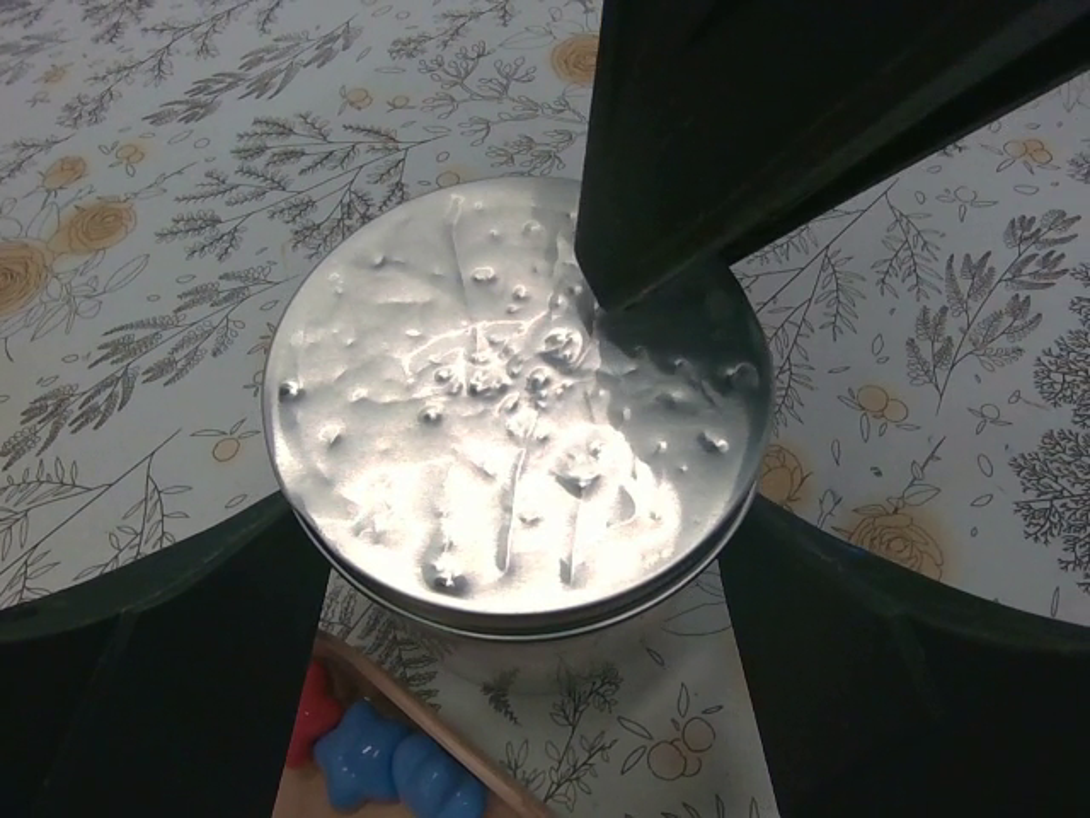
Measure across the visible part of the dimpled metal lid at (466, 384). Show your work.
True size ≈ 8.2 cm
Opposite edges: (303, 283), (720, 541)
Size in pixels = √((720 − 303)² + (541 − 283)²) = 490 px
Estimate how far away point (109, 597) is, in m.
0.080
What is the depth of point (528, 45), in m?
0.307
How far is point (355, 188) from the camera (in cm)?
26.7
